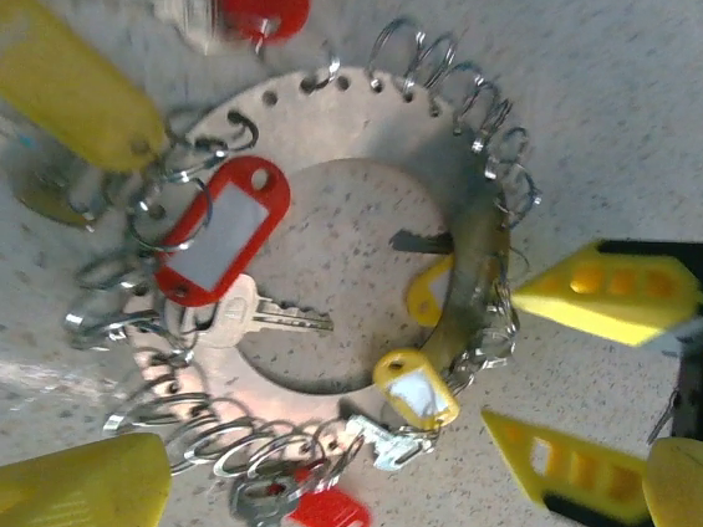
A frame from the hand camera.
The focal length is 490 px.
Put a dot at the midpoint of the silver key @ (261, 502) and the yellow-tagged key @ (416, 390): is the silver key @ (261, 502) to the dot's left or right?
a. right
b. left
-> b
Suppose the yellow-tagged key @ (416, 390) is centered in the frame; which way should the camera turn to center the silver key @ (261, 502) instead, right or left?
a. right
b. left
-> b
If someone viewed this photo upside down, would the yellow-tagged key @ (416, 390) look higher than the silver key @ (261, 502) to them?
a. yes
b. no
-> b
